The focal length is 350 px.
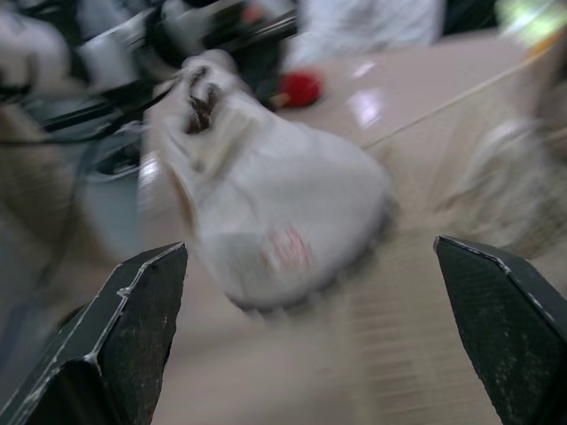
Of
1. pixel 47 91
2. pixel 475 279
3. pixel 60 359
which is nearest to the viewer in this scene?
pixel 60 359

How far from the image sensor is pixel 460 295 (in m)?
0.089

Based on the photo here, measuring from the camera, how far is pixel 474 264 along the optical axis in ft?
0.270

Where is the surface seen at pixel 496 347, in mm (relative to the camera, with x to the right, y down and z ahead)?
(46, 28, 74)

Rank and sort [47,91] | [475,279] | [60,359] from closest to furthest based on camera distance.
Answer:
[60,359] → [475,279] → [47,91]

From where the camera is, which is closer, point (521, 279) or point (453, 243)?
point (521, 279)

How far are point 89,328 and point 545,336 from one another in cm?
8.0

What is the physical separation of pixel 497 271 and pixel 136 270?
77mm

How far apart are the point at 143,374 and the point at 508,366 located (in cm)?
7.4

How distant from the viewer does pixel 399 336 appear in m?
0.317

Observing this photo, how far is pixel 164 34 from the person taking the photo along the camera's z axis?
0.329 meters

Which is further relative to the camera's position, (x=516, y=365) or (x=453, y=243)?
(x=453, y=243)

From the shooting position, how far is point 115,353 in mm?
61

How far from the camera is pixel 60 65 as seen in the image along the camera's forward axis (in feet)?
1.090

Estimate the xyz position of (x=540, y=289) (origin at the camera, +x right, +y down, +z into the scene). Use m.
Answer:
(0.049, 0.014, 0.065)

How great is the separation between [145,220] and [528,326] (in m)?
0.423

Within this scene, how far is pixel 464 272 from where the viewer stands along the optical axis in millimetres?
87

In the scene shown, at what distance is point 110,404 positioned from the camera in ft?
0.197

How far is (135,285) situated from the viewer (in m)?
0.069

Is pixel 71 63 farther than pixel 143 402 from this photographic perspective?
Yes

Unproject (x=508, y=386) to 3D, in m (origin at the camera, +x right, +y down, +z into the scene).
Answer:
(0.046, 0.035, 0.070)

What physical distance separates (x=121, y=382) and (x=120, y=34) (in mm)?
381

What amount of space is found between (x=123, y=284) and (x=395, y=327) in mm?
300
